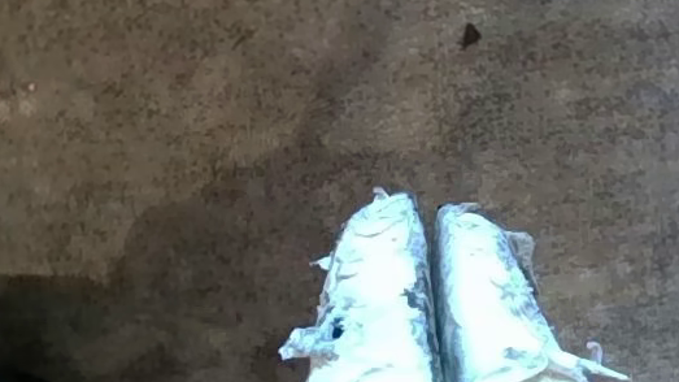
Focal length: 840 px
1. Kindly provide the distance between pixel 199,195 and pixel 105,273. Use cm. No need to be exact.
About 9 cm apart.
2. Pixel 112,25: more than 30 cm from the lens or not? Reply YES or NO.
YES
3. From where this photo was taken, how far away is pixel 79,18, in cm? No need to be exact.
56 cm from the camera.
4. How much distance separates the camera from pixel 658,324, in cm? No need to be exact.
I'd say 57 cm.
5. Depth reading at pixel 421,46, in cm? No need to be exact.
It's 55 cm away.
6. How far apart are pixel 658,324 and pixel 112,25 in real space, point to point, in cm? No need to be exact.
It's about 42 cm.
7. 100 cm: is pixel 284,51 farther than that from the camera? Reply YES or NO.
NO
